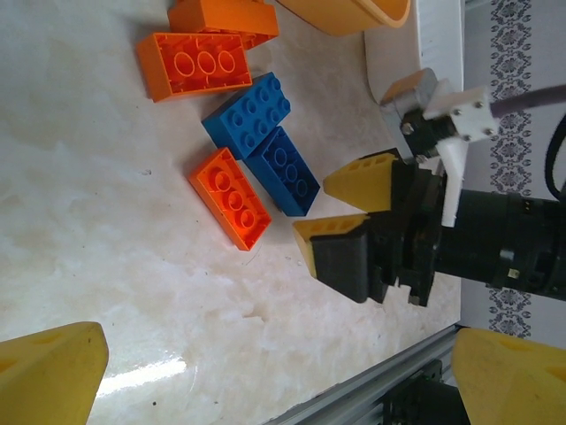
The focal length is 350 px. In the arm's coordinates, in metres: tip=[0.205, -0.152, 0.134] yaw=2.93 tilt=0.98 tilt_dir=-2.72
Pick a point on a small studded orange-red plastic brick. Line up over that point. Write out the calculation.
Small studded orange-red plastic brick: pixel (218, 181)
Spot straight below the gripper: (91, 291)
Gap right in the image ~ 0.072 m
Gap up in the image ~ 0.064 m
Image right, in the arm's axes = (cos(yaw), sin(yaw)) = (cos(2.93), sin(2.93)) = (-0.978, 0.210)
Image up, in the arm's axes = (-sin(yaw), cos(yaw)) = (-0.210, -0.978)
Move = gap right * image right + gap up * image up = 0.072 * (-0.978, 0.210) + 0.064 * (-0.210, -0.978) = (-0.084, -0.047) m
Goal = tip + move = (0.205, -0.152) + (-0.084, -0.047) = (0.121, -0.199) m
Length of the move = sqrt((-0.084)**2 + (-0.047)**2) = 0.096 m
Lined up before the move (within 0.02 m)? 0.096 >= 0.02, so no
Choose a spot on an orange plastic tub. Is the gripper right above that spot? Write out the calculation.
Orange plastic tub: pixel (334, 17)
Spot straight below the gripper: (91, 291)
Gap right in the image ~ 0.168 m
Gap up in the image ~ 0.210 m
Image right, in the arm's axes = (cos(yaw), sin(yaw)) = (cos(2.93), sin(2.93)) = (-0.978, 0.210)
Image up, in the arm's axes = (-sin(yaw), cos(yaw)) = (-0.210, -0.978)
Move = gap right * image right + gap up * image up = 0.168 * (-0.978, 0.210) + 0.210 * (-0.210, -0.978) = (-0.208, -0.170) m
Goal = tip + move = (0.205, -0.152) + (-0.208, -0.170) = (-0.003, -0.322) m
Length of the move = sqrt((-0.208)**2 + (-0.170)**2) = 0.269 m
Lined up (within 0.02 m)? 0.269 >= 0.02, so no
